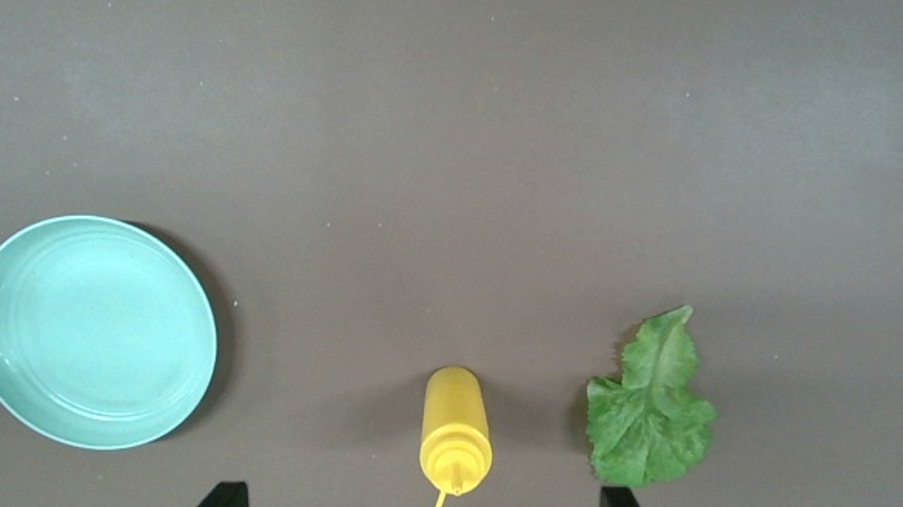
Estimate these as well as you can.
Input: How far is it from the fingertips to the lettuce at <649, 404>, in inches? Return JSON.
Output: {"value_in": 15.9}
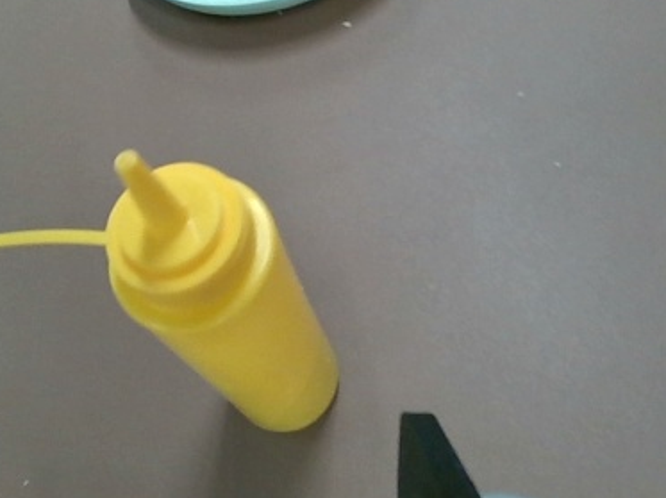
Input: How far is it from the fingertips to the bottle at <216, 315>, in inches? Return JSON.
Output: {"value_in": 1.1}
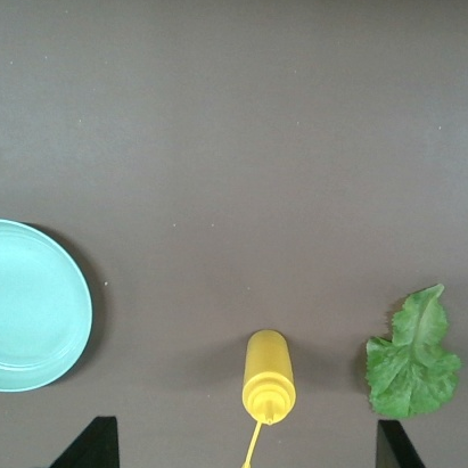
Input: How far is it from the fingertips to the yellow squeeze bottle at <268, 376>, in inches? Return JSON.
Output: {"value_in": 9.2}
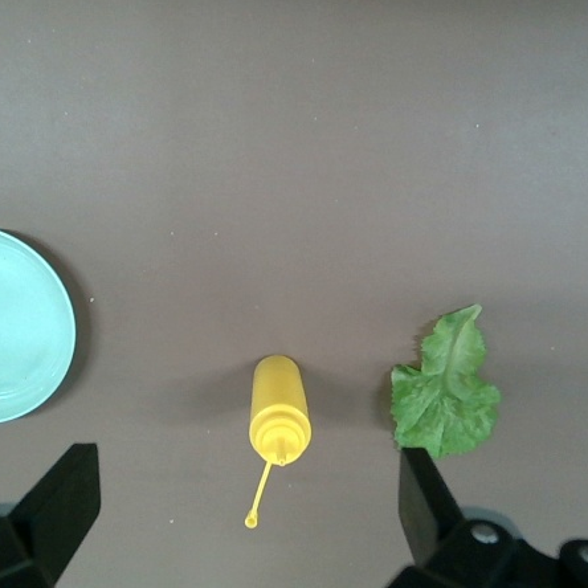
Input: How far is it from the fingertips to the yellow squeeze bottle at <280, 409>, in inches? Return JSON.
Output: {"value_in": 9.3}
